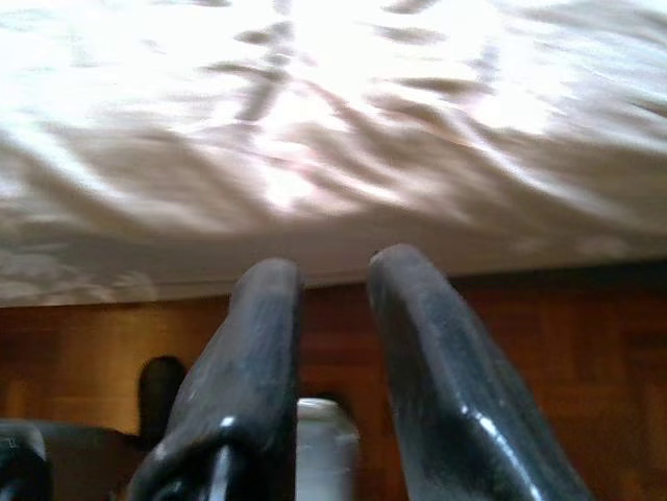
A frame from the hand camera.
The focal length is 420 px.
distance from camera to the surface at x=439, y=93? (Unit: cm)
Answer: around 27.2 centimetres
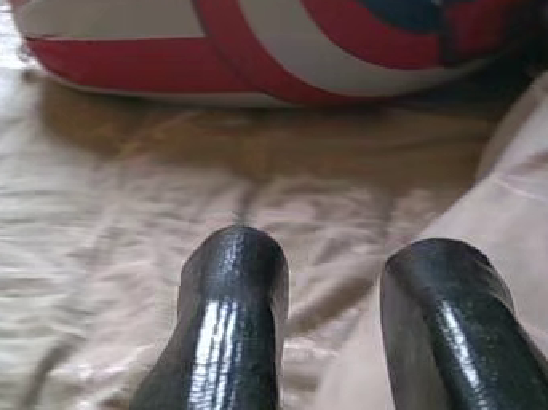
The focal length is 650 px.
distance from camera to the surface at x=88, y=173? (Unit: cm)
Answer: around 67.9 centimetres
